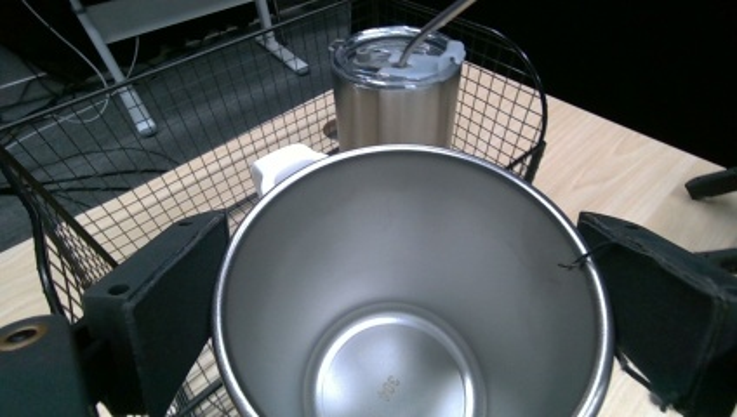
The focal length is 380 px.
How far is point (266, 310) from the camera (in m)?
0.096
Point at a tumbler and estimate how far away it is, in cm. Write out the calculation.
Pixel: (395, 96)
Edge pixels: (335, 88), (458, 86)
Size in pixels = √((458 - 335)² + (88 - 86)²) = 123 px
True size ≈ 7.9 cm
Distance = focal length · true size / size in pixels = 380 · 7.9 / 123 = 24.4 cm
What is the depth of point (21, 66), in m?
1.741
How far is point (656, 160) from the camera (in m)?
0.421
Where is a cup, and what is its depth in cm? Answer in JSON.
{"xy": [409, 287], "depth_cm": 12.1}
